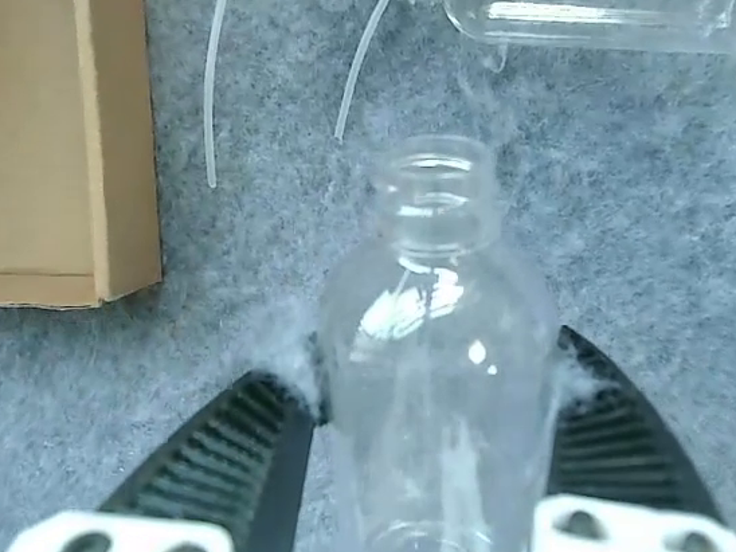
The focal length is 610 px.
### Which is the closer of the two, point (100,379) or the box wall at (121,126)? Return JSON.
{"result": "box wall at (121,126)"}

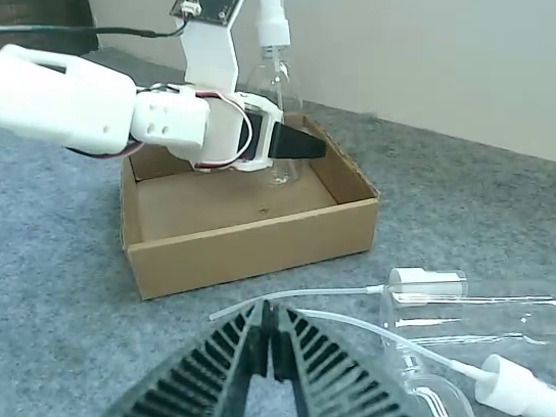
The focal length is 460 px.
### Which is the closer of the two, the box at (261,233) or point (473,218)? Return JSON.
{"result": "box at (261,233)"}

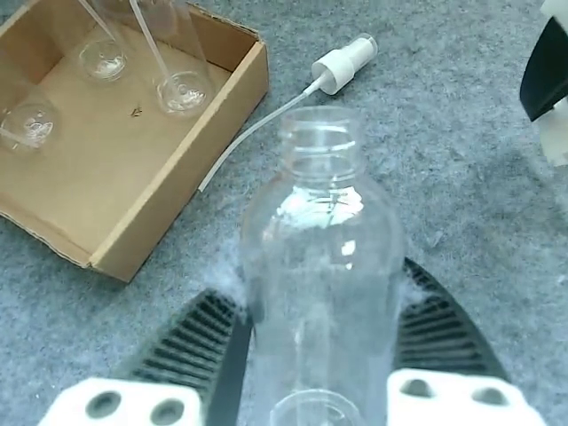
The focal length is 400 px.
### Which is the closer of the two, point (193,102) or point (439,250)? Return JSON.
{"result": "point (439,250)"}

